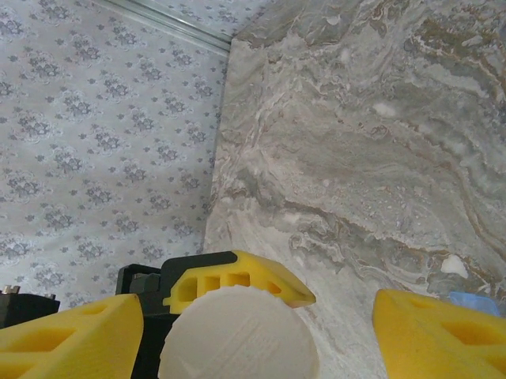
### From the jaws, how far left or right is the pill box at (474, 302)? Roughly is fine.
Right 17 cm.

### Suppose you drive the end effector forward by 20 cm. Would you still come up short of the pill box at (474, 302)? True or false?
False.

